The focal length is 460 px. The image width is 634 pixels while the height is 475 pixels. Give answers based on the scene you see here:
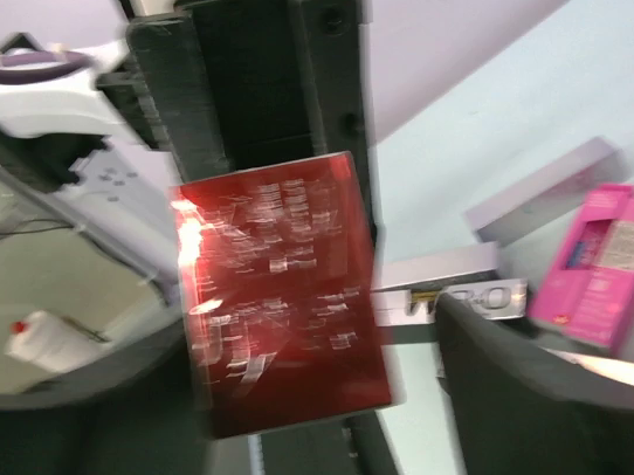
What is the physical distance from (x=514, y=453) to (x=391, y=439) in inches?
16.71

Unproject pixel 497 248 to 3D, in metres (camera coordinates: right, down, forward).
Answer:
(0.195, 0.012, 0.483)

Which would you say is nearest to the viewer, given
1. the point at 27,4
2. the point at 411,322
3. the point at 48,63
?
the point at 48,63

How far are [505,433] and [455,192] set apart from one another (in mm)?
584

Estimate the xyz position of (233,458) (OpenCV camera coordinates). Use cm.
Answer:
(-10.5, 27.7, 57.1)

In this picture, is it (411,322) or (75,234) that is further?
(75,234)

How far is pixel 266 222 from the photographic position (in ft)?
0.332

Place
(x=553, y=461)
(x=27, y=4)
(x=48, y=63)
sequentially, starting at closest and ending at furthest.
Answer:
1. (x=553, y=461)
2. (x=48, y=63)
3. (x=27, y=4)

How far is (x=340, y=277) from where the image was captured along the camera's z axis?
0.098 meters

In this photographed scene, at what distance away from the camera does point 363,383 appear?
3.73 inches

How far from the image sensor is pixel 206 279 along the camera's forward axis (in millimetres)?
100

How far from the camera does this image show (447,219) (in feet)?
1.995

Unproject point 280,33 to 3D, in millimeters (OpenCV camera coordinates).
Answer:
(-13, -70, 159)

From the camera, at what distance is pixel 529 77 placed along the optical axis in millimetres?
691

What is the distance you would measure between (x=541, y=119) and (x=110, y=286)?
82.6 cm

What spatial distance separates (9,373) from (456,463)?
86.5 centimetres

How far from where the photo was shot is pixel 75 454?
58mm

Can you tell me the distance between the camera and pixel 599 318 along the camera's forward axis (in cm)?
37.5

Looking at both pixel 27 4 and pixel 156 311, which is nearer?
pixel 27 4

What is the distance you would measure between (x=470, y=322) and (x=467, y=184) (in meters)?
0.557

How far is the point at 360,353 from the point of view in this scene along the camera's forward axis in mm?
95

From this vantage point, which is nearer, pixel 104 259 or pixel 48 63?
pixel 48 63

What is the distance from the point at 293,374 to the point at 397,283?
448mm
